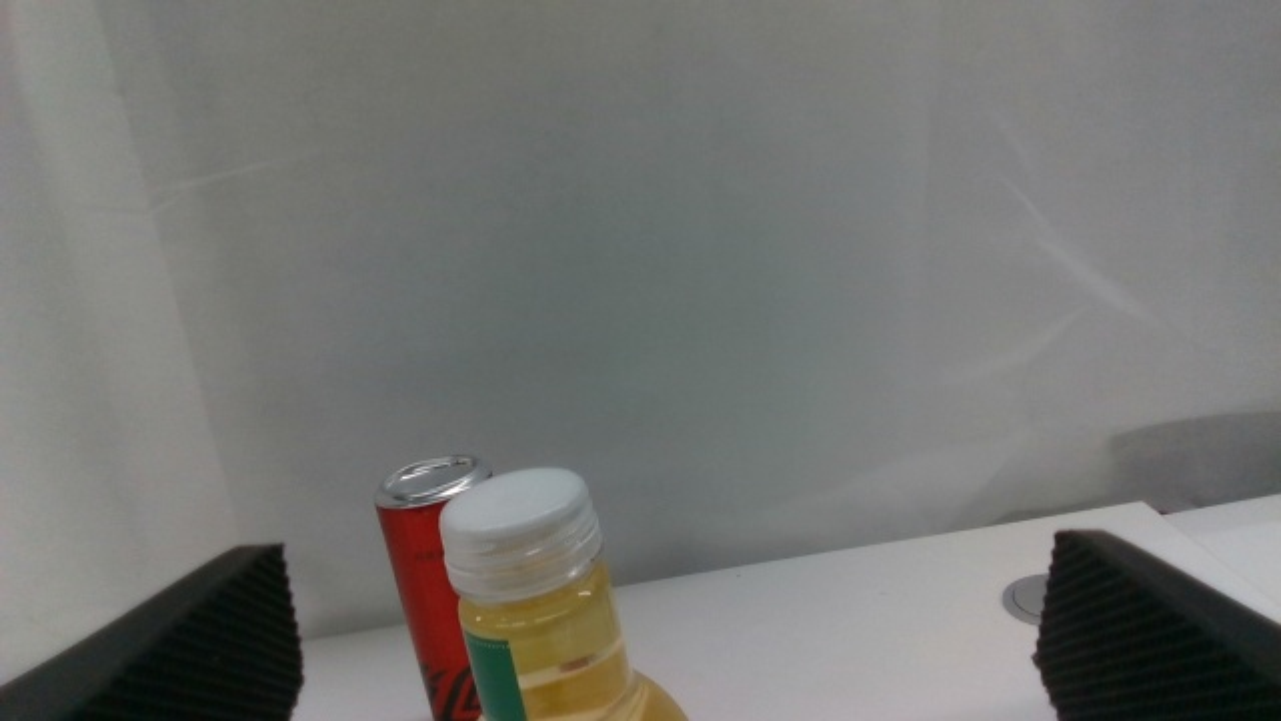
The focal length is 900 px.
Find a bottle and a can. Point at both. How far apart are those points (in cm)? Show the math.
Bottle: at (527, 569), depth ≈ 21.9 cm
Can: at (429, 481), depth ≈ 44.1 cm
Gap across the image ≈ 7.3 cm
Depth gap = 44.1 − 21.9 = 22.2 cm
Straight-line distance = √(gap across the image² + depth gap²) = √(7.3² + 22.2²) = 23.4 cm
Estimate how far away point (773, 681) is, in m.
0.481
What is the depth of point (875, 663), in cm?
48.2
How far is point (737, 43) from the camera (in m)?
0.549
